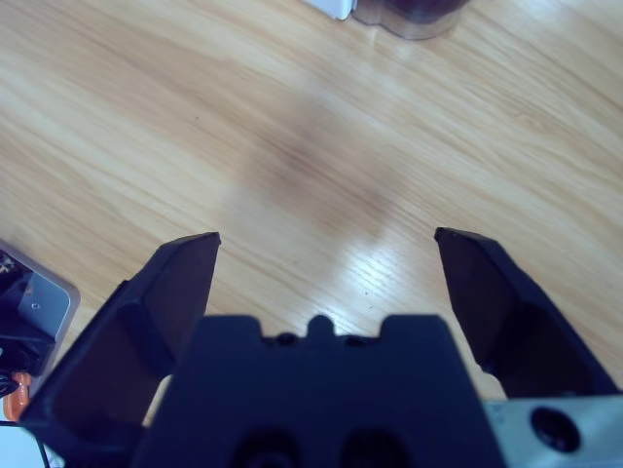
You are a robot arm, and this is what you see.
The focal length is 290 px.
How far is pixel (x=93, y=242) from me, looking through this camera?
0.222 metres.

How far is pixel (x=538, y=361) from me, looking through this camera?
0.069 metres.

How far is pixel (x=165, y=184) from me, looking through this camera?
0.215 metres.

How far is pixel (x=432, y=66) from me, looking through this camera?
0.198 metres.

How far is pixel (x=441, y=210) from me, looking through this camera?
0.209 metres.

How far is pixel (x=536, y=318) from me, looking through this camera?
0.068 metres.

